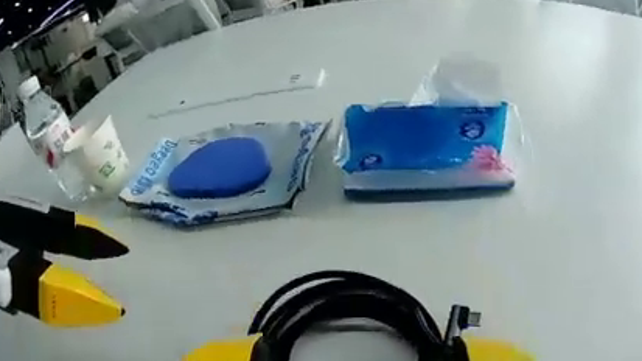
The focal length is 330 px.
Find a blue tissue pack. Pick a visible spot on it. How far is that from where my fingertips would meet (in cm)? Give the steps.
Where the fingertips would meet: pixel (377, 326), depth: about 12.8 cm
Blue tissue pack: pixel (398, 148), depth: about 25.8 cm
Ahead = object depth - fingertip depth = 25.8 - 12.8 = 13.0 cm
Right of the fingertips: about 2.7 cm
Down from the fingertips: about -9.0 cm
Distance = sqrt(ahead^2 + right^2 + down^2) = sqrt(13.0^2 + 2.7^2 + (-9.0)^2) = 16.0 cm
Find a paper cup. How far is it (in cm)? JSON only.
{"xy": [95, 148], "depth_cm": 28.6}
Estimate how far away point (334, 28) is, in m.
0.649
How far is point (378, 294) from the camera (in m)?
0.183
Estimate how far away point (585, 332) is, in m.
0.155
